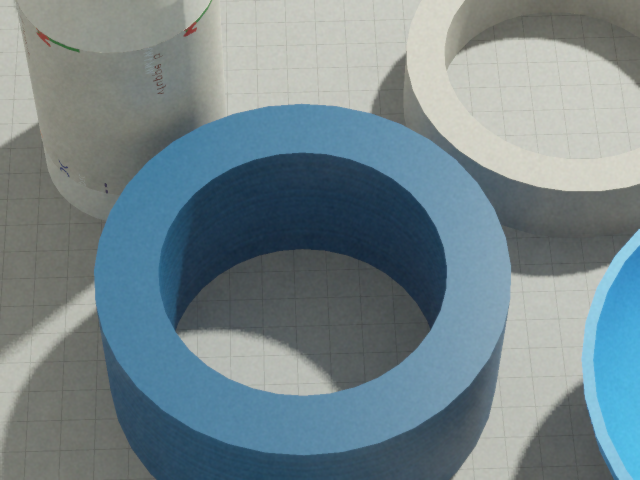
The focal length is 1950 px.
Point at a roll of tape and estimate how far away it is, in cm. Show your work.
Position in the image: (298, 204)
Opposite edges: (95, 292), (510, 292)
Size in the image = 510 − 95 = 415 px
True size ≈ 10.8 cm
Distance = focal length × true size / size in the image = 1950 × 10.8 / 415 = 50.7 cm
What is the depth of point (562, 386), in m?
0.548
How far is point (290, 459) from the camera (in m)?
0.484
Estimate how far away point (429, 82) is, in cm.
57.8
